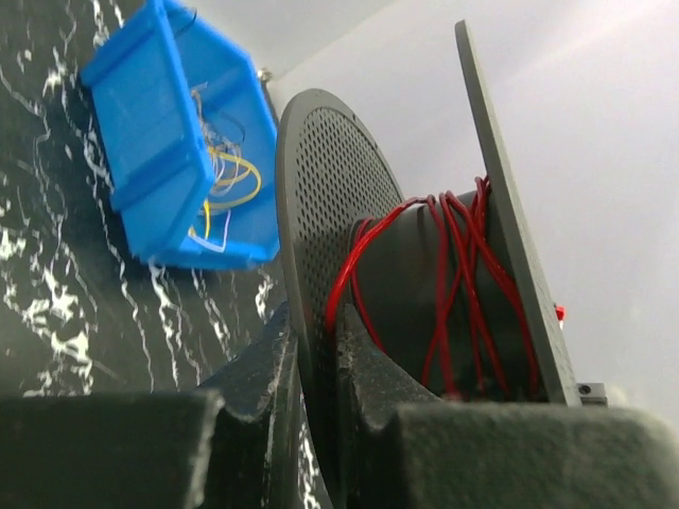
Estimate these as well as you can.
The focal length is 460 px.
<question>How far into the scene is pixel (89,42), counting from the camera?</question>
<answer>46.8 cm</answer>
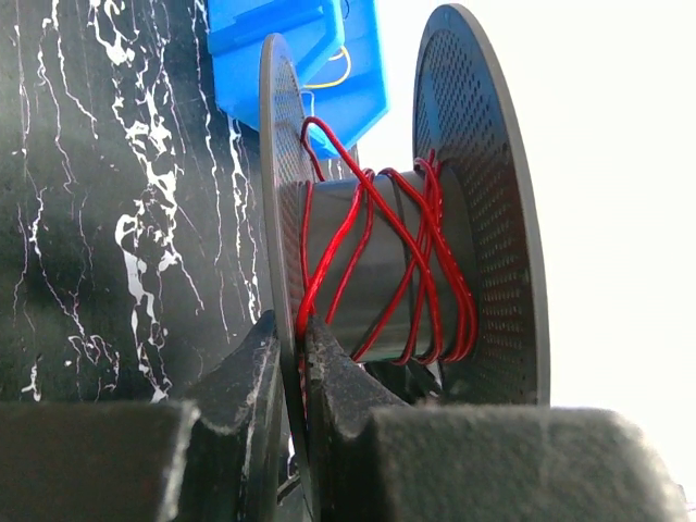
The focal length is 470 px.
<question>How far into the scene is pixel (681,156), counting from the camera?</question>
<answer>68.8 cm</answer>
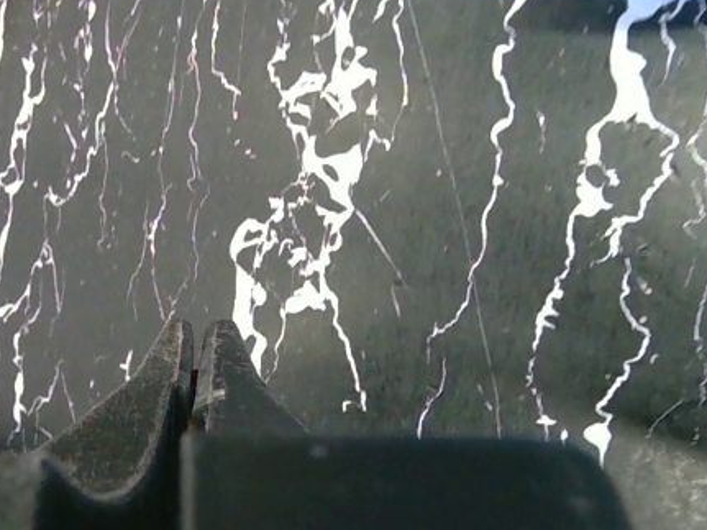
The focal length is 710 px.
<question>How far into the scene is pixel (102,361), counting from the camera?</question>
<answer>34.9 cm</answer>
